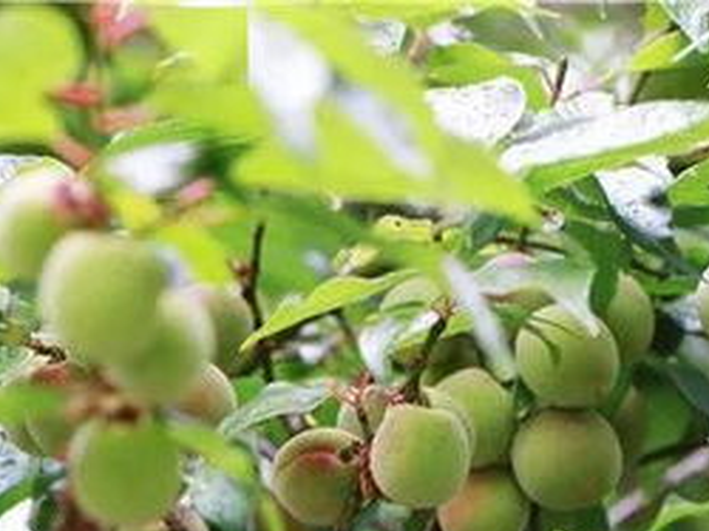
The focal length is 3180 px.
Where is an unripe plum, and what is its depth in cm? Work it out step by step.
Position in the image: (103, 296)
Endpoints: (80, 234), (123, 359)
Apparent span = √((123 − 80)² + (359 − 234)²) = 132 px
Physical span ≈ 3.2 cm
Distance from the camera = focal length × physical span ÷ apparent span = 3180 × 3.2 ÷ 132 = 77.1 cm
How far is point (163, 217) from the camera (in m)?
0.786
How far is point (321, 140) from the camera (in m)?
0.729
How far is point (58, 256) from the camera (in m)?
0.769
